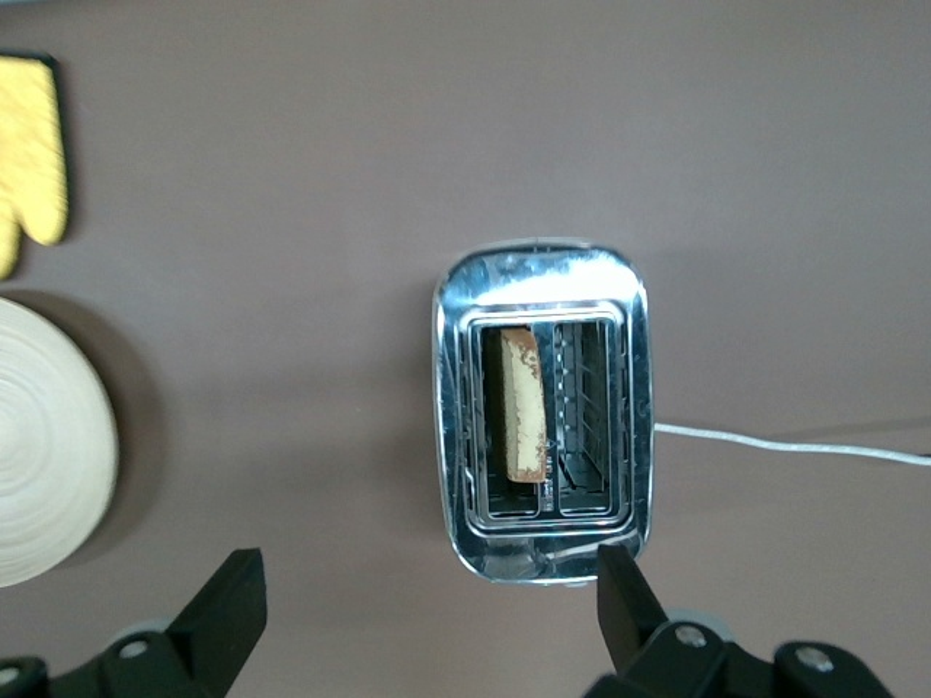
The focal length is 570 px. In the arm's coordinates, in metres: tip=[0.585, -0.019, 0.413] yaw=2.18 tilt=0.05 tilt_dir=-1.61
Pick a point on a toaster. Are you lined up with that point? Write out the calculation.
Toaster: pixel (547, 279)
Where the gripper would land: (465, 406)
Gap right in the image: about 0.059 m
Gap up in the image: about 0.089 m
Image right, in the arm's axes = (cos(yaw), sin(yaw)) = (cos(2.18), sin(2.18)) = (-0.572, 0.820)
Image up, in the arm's axes = (-sin(yaw), cos(yaw)) = (-0.820, -0.572)
Move = gap right * image right + gap up * image up = 0.059 * (-0.572, 0.820) + 0.089 * (-0.820, -0.572) = (-0.107, -0.003) m
Target = tip + move = (0.585, -0.019) + (-0.107, -0.003) = (0.478, -0.022) m
Distance to move = sqrt((-0.107)^2 + (-0.003)^2) = 0.107 m
Lined up (within 0.02 m)? 0.107 >= 0.02, so no
